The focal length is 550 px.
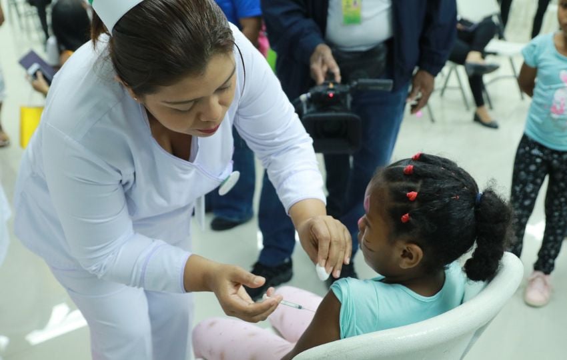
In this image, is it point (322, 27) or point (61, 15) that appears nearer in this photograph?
point (322, 27)

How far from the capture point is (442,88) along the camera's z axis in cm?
413

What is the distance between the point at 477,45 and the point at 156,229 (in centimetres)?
302

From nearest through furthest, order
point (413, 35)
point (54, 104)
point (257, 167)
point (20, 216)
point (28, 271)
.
point (54, 104) < point (20, 216) < point (413, 35) < point (28, 271) < point (257, 167)

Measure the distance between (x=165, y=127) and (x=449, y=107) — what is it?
3.24 meters

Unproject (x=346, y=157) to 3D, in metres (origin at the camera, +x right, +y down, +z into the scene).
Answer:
(0.26, -0.10, 2.30)

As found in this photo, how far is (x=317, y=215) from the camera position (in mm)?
1192

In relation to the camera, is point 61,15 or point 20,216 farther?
point 61,15

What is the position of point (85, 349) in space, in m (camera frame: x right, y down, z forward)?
(-0.67, 0.58, 1.87)

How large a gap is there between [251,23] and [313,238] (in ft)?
4.48

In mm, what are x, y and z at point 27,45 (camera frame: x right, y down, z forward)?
(-2516, -1322, 5418)

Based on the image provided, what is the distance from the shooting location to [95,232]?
3.38 ft

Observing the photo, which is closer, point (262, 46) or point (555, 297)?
point (555, 297)

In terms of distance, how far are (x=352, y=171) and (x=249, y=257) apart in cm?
59

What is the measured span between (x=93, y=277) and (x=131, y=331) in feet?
0.51

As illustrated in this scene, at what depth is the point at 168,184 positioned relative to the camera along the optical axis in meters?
1.11

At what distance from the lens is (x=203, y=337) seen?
4.44ft

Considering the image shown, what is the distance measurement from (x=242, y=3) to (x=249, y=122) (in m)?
1.10

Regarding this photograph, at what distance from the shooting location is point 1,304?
2076 millimetres

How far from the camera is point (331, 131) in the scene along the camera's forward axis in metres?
1.74

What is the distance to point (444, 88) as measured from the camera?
4078mm

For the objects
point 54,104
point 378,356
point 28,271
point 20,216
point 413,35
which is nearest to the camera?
point 378,356

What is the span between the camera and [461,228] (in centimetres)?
98
